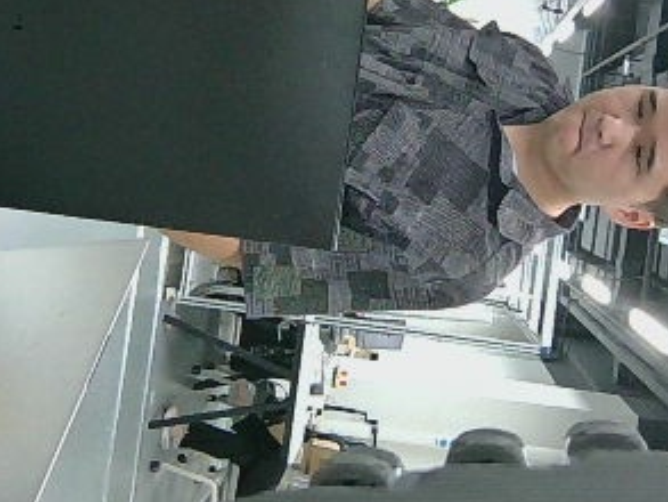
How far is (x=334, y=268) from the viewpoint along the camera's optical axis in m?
1.14

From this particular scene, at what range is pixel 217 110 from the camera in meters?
0.76

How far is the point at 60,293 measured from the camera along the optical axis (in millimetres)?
956

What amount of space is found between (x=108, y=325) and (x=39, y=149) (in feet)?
0.62

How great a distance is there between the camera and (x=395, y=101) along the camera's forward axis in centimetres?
115.2

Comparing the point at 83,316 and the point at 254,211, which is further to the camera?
the point at 83,316

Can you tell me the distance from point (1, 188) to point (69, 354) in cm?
17.8

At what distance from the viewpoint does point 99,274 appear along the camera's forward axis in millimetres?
964

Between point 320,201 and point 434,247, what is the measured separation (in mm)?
388

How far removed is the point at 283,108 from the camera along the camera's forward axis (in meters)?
0.76

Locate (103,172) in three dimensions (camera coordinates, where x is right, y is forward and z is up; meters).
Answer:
(-0.167, 0.779, 0.058)

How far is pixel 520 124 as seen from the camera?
115.0cm

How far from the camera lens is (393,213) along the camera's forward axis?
113.1 centimetres

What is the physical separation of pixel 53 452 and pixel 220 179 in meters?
0.26

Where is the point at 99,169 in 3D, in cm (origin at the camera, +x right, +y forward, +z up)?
(-17.0, 77.9, 5.9)

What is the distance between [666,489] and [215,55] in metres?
0.68

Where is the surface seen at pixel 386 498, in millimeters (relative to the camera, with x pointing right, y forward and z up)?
(5, 107, -25)

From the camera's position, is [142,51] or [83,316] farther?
[83,316]

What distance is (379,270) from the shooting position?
1.14 meters
